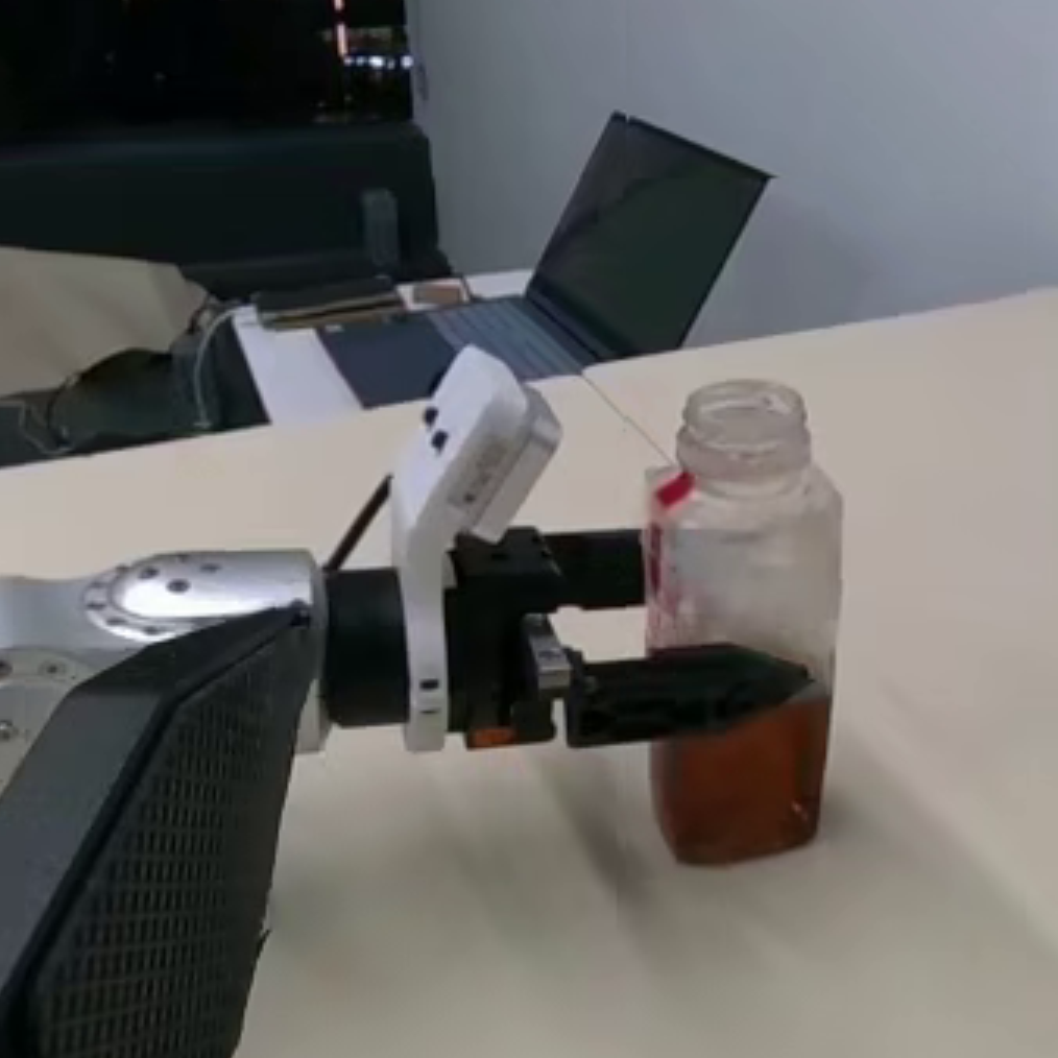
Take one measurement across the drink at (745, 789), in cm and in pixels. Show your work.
True span ≈ 5.6 cm
Edge pixels: (657, 817), (824, 765)
Span in the image = √((824 - 657)² + (817 - 765)²) = 175 px
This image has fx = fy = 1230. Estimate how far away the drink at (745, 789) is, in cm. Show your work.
Depth = focal length × true span / span in the image = 1230 × 5.6 / 175 = 39.4 cm
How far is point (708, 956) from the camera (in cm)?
37.0
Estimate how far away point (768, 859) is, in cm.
40.3
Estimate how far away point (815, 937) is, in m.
0.375
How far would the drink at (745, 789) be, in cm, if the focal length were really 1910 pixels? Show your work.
Depth = focal length × true span / span in the image = 1910 × 5.6 / 175 = 61.1 cm
